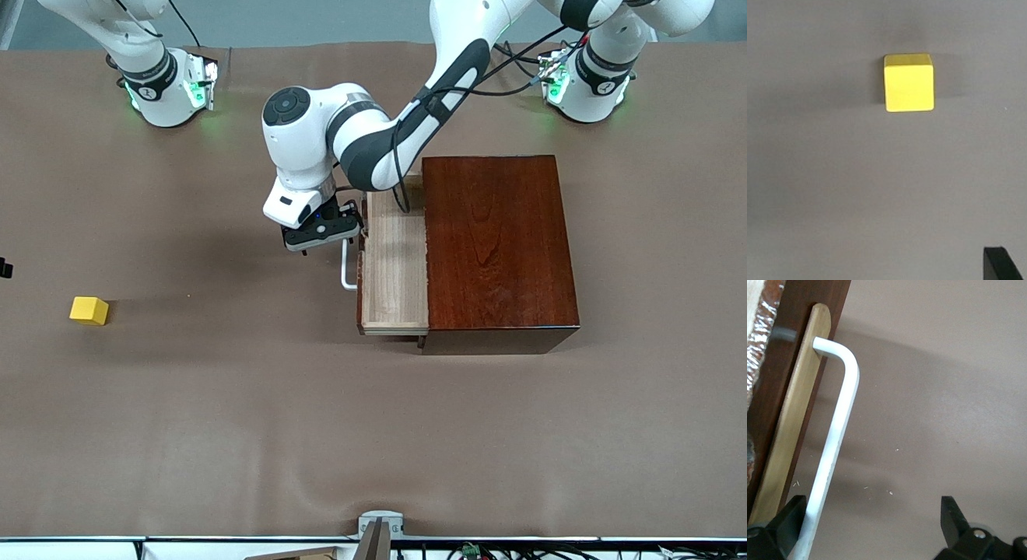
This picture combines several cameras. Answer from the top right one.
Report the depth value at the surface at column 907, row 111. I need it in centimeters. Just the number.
50.0
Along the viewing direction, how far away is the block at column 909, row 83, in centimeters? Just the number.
43.9
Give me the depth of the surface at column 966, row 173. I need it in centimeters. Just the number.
53.3
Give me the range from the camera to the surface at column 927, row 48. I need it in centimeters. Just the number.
47.0
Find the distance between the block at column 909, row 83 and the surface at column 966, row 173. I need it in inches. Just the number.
6.1
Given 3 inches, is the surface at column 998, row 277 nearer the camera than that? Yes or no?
No
